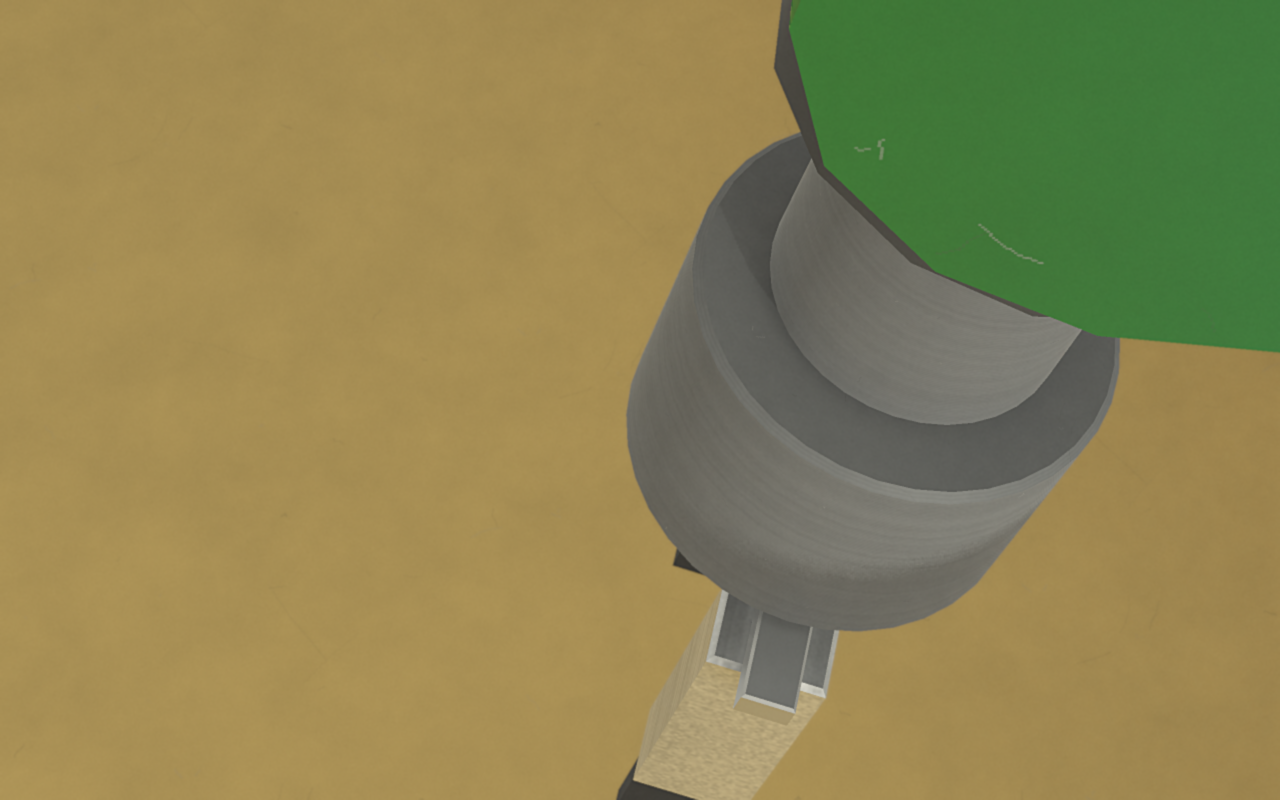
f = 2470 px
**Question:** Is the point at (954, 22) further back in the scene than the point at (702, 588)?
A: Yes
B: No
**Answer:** B

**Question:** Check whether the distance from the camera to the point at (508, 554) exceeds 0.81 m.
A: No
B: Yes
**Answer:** B

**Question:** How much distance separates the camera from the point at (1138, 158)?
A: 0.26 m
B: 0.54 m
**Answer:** A

